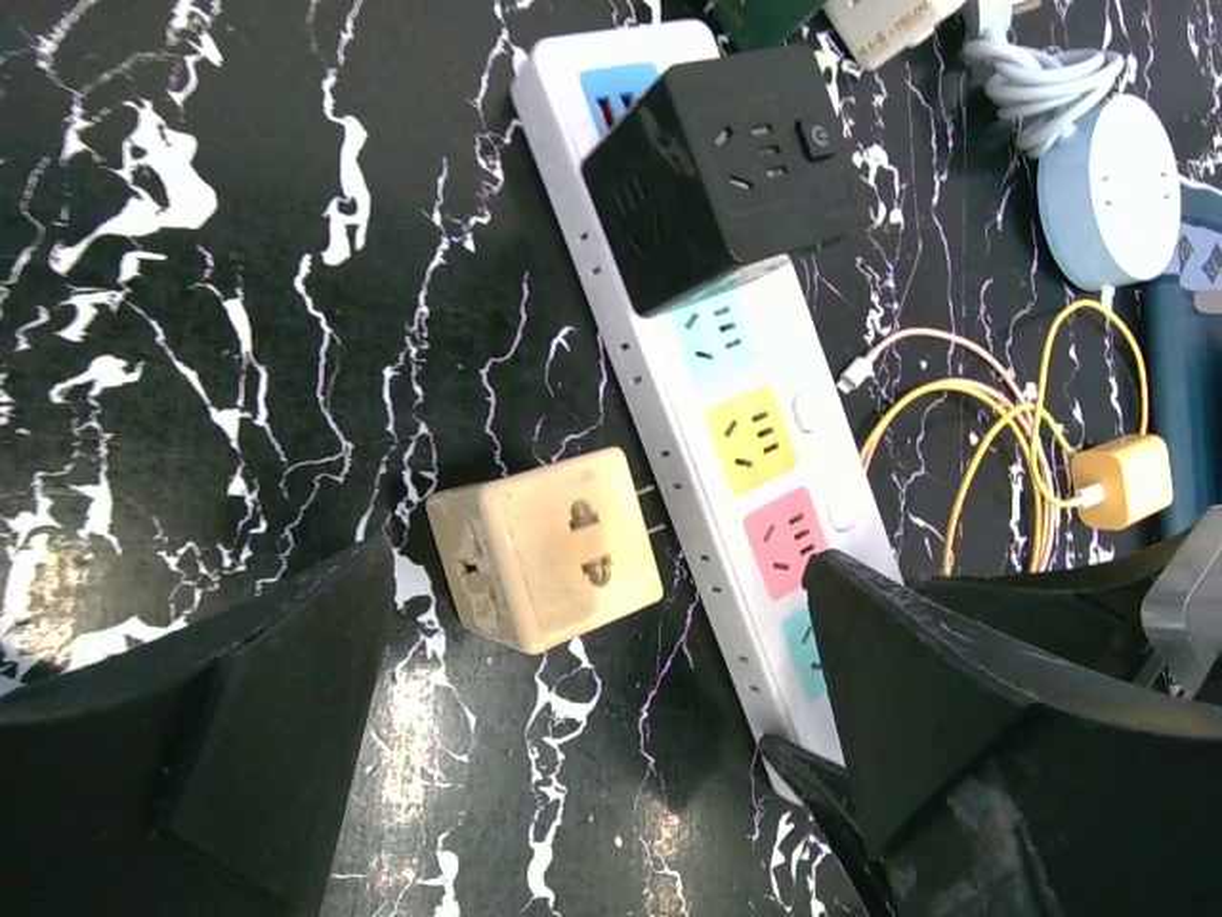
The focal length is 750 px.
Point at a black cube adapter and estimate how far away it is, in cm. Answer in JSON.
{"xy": [728, 172], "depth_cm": 20.9}
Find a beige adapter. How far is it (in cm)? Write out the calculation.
Location: (545, 549)
Edges: (523, 472), (570, 638)
Size in pixels = sqrt((570 - 523)**2 + (638 - 472)**2) = 173 px
True size ~ 4.6 cm
Depth = focal length * true size / size in pixels = 750 * 4.6 / 173 = 19.9 cm
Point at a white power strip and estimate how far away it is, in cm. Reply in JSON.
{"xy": [722, 373], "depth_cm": 27.4}
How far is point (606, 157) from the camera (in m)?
0.240
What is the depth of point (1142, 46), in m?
0.482
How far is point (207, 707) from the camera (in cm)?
7.8
